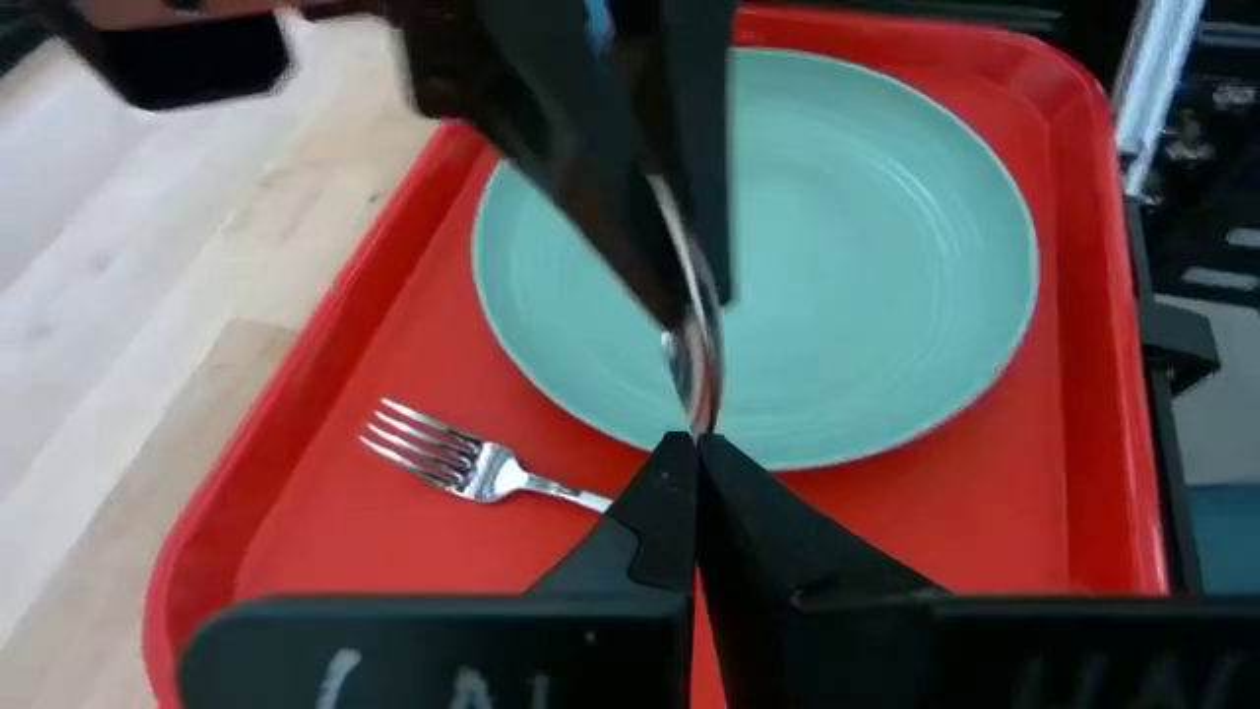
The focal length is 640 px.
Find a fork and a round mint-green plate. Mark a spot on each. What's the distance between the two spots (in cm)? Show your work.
Fork: at (469, 465), depth ~ 27.3 cm
Round mint-green plate: at (877, 318), depth ~ 29.3 cm
Offset in the image plane ~ 19.3 cm
Depth offset = 29.3 - 27.3 = 2.0 cm
Straight-line distance = sqrt(offset in the image plane**2 + depth offset**2) = sqrt(19.3**2 + 2.0**2) = 19.4 cm
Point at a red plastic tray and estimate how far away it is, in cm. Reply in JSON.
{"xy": [1012, 503], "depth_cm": 24.9}
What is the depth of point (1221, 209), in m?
0.434
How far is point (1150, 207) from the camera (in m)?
0.453
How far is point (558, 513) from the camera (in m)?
0.263
